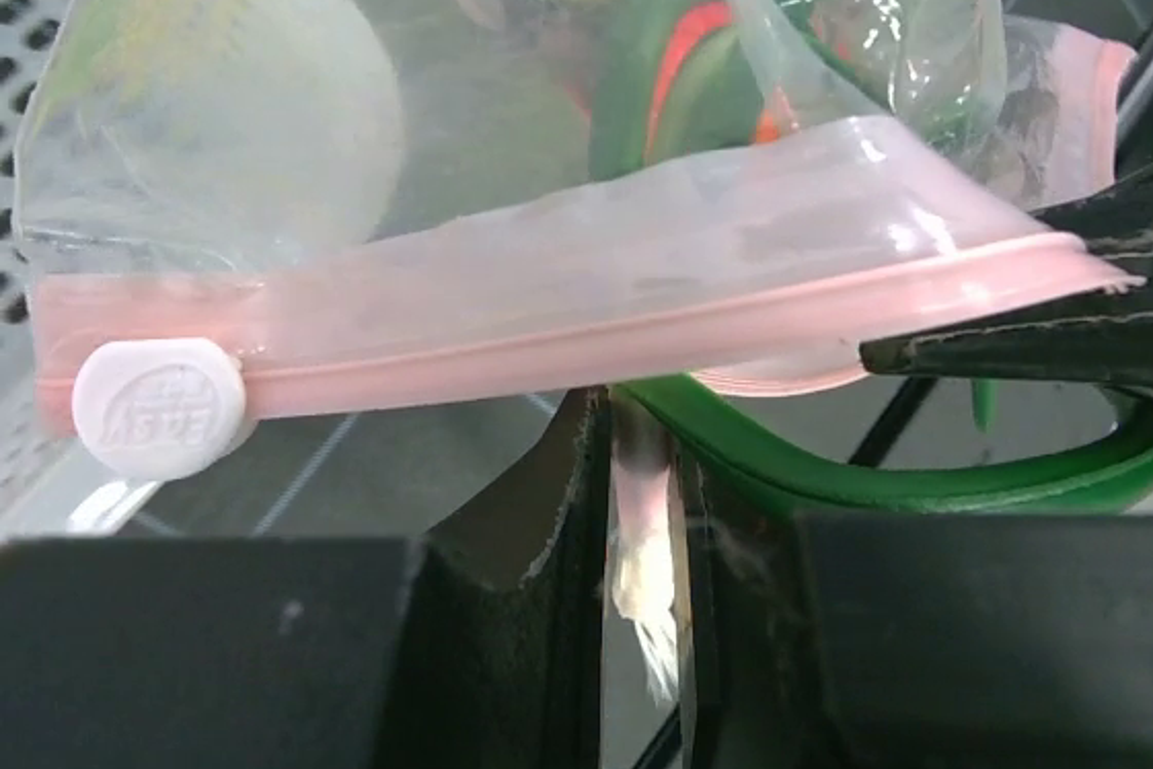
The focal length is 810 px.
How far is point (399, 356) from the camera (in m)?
0.083
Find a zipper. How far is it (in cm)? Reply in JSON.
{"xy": [617, 334], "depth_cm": 7.6}
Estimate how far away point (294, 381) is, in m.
0.087
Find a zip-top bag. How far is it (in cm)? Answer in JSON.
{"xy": [514, 103], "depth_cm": 10.8}
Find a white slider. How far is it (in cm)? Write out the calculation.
Pixel: (161, 406)
Opposite edges: (73, 415), (246, 404)
Size in pixels = √((246 - 73)² + (415 - 404)²) = 173 px
True size ≈ 1.7 cm
Depth = focal length × true size / size in pixels = 810 × 1.7 / 173 = 8.0 cm
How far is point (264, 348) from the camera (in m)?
0.088
